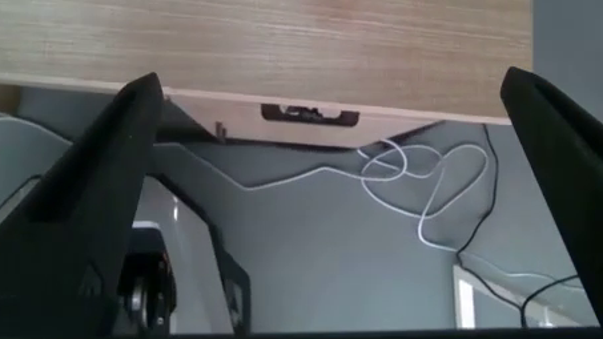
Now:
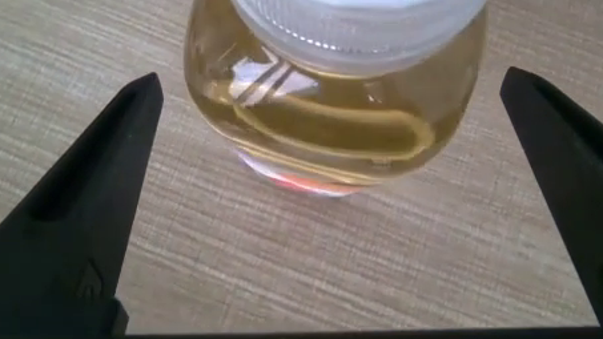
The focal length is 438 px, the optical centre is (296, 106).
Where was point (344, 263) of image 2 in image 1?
[383, 11]
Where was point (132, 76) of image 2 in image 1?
out of view
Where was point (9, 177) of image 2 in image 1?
[188, 13]
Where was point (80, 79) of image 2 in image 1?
out of view
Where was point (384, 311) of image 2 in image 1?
[409, 29]
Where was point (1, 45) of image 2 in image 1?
out of view
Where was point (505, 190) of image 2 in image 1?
out of view
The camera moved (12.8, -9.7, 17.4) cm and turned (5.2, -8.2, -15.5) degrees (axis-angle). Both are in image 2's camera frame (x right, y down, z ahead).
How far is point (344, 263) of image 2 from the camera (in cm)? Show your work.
Same point in image 1: (383, 11)
Lens distortion: small
With the camera's turn undone = (383, 11) rotated by (-5.2, 8.2, 15.5) degrees = (466, 84)
Disparity in y = 84 - 263 = -179 px
Pixels from centre = 84 - 106 = -22 px
Depth = (focal length × move down - pixels from centre × move ahead) / disparity = (438 × (-9.7) - (-22) × 17.4) / (-179) = (-4248.6 - (-382.8)) / (-179) = -3865.8 / (-179) = 21.6 cm
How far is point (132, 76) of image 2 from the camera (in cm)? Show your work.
Same point in image 1: out of view, so can't triangulate
Depth by eye ≈ 23.5 cm
